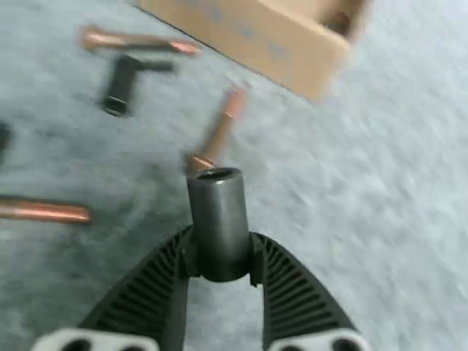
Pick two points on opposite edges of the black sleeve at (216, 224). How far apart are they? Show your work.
Real span: about 1.8 cm
Edge pixels: (193, 228), (247, 221)
Apparent span = sqrt((247 - 193)^2 + (228 - 221)^2) = 54 px
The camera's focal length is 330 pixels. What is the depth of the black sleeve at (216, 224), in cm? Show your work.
Distance = focal length * real span / apparent span = 330 * 1.8 / 54 = 11.0 cm
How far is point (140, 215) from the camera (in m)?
0.173
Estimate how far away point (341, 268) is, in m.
0.182
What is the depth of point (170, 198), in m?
0.180
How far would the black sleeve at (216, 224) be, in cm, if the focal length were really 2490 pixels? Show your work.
Distance = focal length * real span / apparent span = 2490 * 1.8 / 54 = 83.0 cm
